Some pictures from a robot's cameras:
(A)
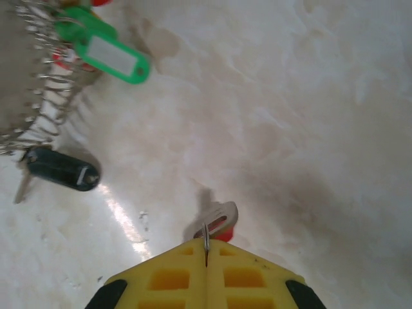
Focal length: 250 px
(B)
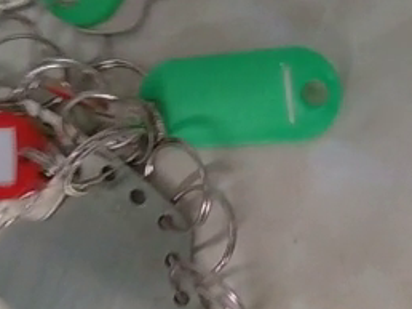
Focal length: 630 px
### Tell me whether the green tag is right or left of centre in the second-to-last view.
left

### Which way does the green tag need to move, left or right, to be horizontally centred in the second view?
left

